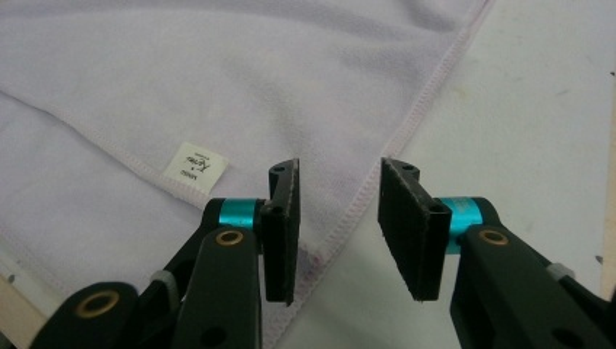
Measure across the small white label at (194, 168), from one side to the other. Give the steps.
Physical span ≈ 2.1 cm
Edges: (186, 184), (206, 149)
Span in the image = √((206 - 186)² + (184 - 149)²) = 40 px
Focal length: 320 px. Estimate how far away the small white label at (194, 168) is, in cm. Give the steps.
Depth = focal length × physical span / span in the image = 320 × 2.1 / 40 = 16.8 cm
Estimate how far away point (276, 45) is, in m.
0.22
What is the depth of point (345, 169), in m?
0.15
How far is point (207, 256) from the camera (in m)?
0.06
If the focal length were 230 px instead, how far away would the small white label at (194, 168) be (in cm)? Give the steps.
Depth = focal length × physical span / span in the image = 230 × 2.1 / 40 = 12.1 cm
